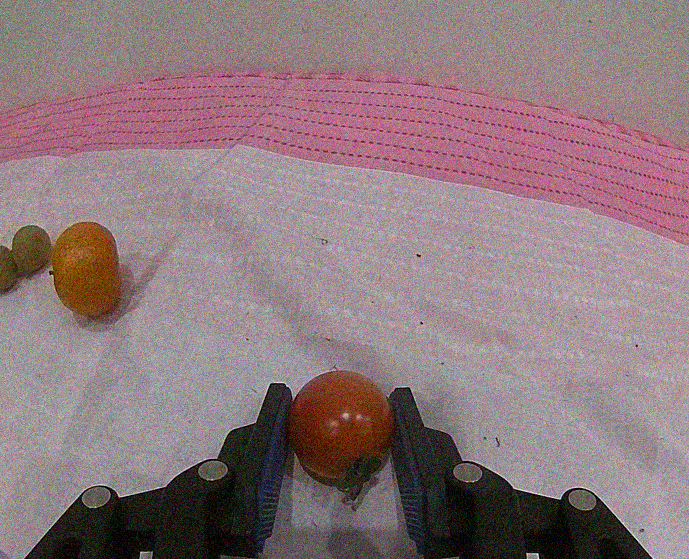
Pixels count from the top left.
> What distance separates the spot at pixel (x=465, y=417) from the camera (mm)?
about 125 millimetres
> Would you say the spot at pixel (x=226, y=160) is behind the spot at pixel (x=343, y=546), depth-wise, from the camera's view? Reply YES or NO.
YES
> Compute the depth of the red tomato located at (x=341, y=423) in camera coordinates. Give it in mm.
about 97 millimetres
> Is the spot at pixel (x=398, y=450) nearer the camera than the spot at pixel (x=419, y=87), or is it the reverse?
the spot at pixel (x=398, y=450)
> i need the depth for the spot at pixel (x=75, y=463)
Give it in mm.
about 101 millimetres
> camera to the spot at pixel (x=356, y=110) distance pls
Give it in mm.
about 276 millimetres
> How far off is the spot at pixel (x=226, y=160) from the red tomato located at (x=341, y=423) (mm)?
about 178 millimetres
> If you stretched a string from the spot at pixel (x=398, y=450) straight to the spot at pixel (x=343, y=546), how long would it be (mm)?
about 35 millimetres
